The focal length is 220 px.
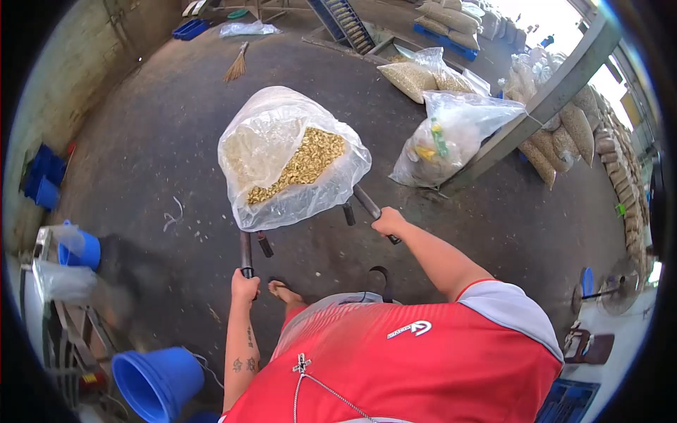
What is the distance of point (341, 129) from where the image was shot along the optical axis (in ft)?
1.727

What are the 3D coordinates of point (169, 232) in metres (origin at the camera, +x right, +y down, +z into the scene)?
(-1.460, 0.211, 1.478)

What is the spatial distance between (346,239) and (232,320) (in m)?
1.189

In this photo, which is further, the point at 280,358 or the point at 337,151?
the point at 337,151

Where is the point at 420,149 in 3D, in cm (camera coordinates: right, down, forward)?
(49.6, -34.7, 118.3)

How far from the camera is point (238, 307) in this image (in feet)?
1.478

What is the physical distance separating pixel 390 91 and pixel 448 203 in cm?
131.6

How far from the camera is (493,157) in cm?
107.5

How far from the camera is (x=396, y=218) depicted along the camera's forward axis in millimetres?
577

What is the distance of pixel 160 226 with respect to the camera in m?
1.477

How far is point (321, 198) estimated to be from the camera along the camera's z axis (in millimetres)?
691

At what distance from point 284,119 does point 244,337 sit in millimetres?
556

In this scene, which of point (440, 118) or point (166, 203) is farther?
point (166, 203)

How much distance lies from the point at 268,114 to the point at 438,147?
89.1cm

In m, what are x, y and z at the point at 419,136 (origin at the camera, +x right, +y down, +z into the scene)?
(0.486, -0.423, 1.156)

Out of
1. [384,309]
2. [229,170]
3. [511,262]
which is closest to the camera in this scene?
[384,309]

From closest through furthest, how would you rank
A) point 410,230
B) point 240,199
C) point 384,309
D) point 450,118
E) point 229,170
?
point 384,309 < point 410,230 < point 229,170 < point 240,199 < point 450,118

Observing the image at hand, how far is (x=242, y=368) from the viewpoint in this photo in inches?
13.36

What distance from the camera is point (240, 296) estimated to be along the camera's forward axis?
47.1 cm

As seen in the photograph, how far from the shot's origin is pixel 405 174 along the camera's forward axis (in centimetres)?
165.8

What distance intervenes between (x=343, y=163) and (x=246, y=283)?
18.72 inches

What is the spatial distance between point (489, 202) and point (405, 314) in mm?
2052

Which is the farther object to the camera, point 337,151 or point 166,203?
point 166,203
